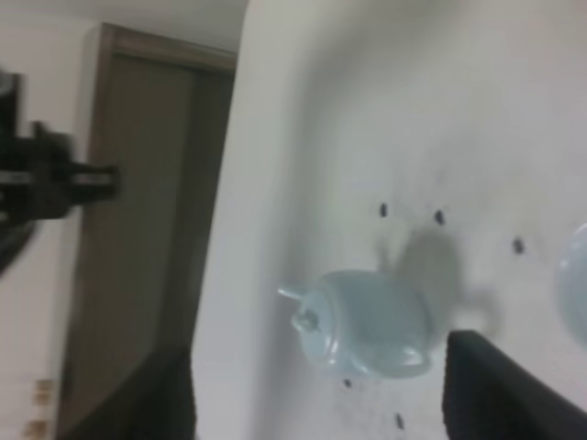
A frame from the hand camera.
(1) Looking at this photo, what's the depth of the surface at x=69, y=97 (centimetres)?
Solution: 137 cm
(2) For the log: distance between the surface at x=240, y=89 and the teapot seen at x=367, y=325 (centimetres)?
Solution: 55 cm
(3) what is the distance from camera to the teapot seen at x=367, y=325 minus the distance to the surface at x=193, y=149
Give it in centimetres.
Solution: -113 cm
